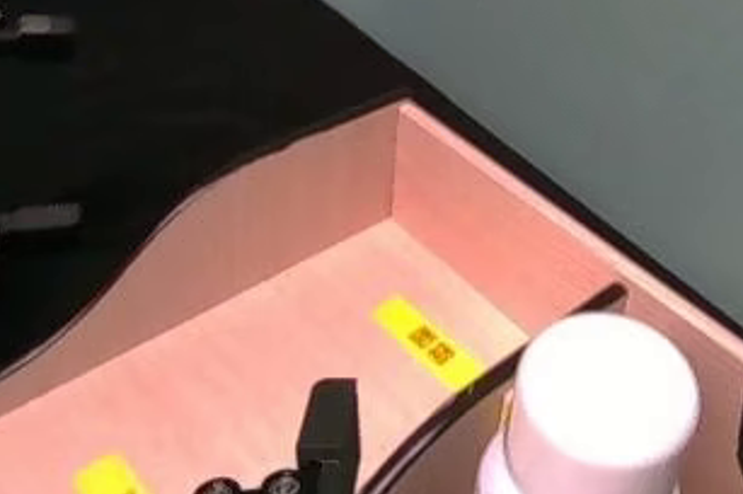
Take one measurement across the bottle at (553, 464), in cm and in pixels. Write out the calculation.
True size ≈ 4.0 cm
Edge pixels: (486, 452), (676, 487)
Apparent size = √((676 − 486)² + (487 − 452)²) = 193 px
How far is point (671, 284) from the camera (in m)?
0.49
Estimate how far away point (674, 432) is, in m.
0.17
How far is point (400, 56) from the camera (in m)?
0.63
